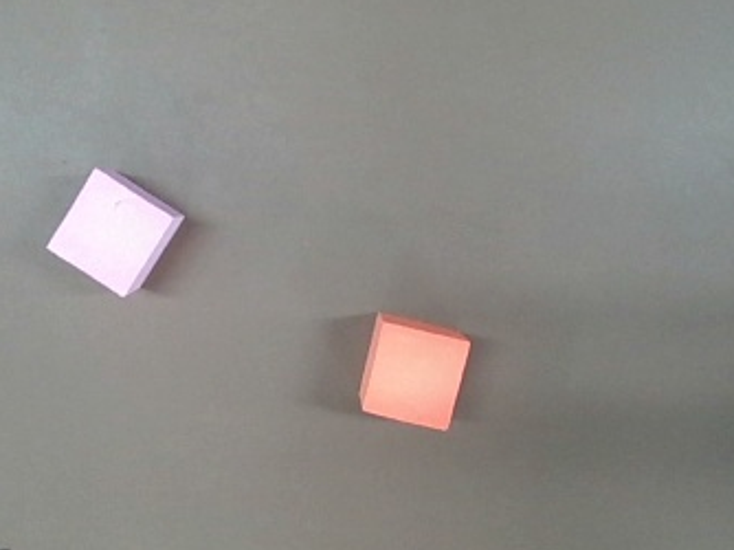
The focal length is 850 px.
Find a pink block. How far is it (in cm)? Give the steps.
Location: (115, 234)
Edges: (73, 205), (157, 258)
Size in pixels = √((157 - 73)² + (258 - 205)²) = 99 px
True size ≈ 6.4 cm
Distance = focal length × true size / size in pixels = 850 × 6.4 / 99 = 54.9 cm
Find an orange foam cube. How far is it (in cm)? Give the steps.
Location: (416, 359)
Edges: (402, 421), (424, 325)
Size in pixels = √((424 - 402)² + (421 - 325)²) = 98 px
True size ≈ 6.6 cm
Distance = focal length × true size / size in pixels = 850 × 6.6 / 98 = 57.2 cm
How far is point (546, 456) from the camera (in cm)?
63.2
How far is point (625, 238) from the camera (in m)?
0.618
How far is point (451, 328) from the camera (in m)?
0.622
